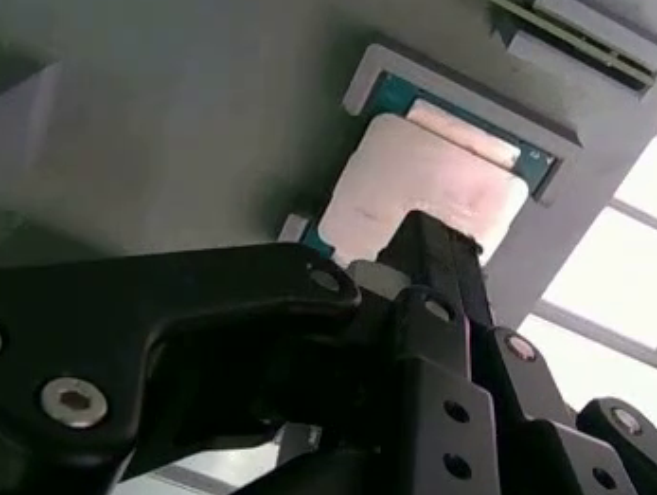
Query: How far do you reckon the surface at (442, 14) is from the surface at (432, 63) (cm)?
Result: 1.1 cm
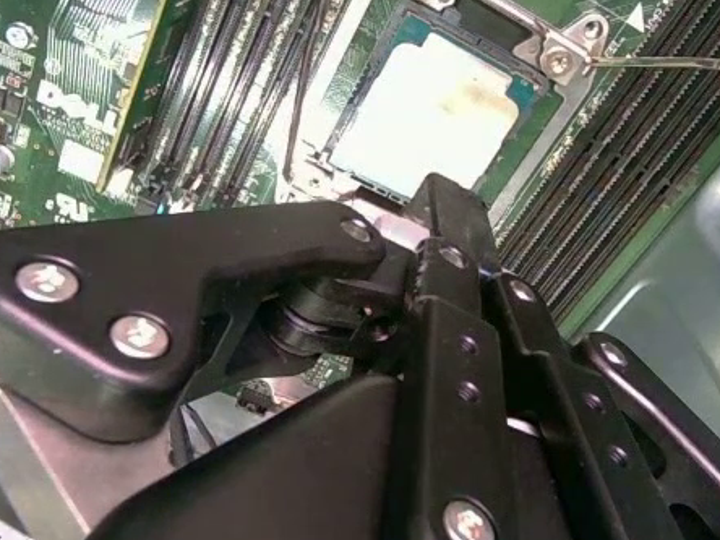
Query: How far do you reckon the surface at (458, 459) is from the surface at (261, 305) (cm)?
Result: 5.1 cm
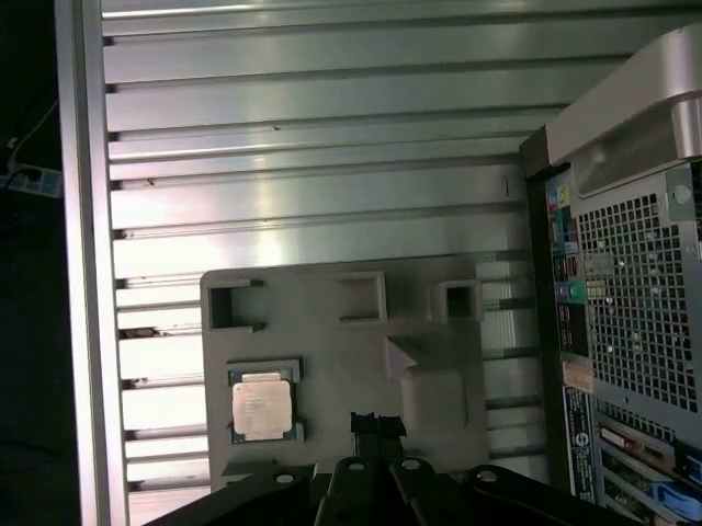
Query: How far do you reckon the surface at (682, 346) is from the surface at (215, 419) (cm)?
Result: 30.5 cm
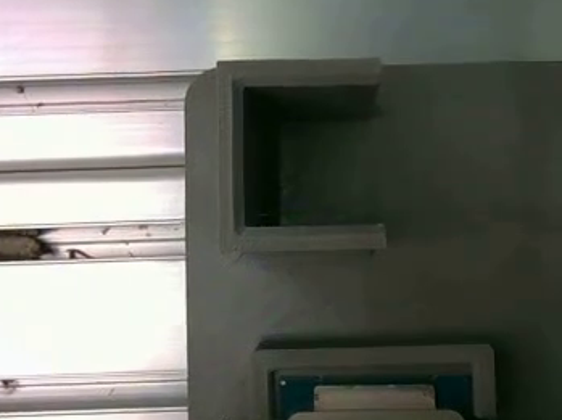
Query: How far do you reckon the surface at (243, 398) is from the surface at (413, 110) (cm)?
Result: 8.6 cm
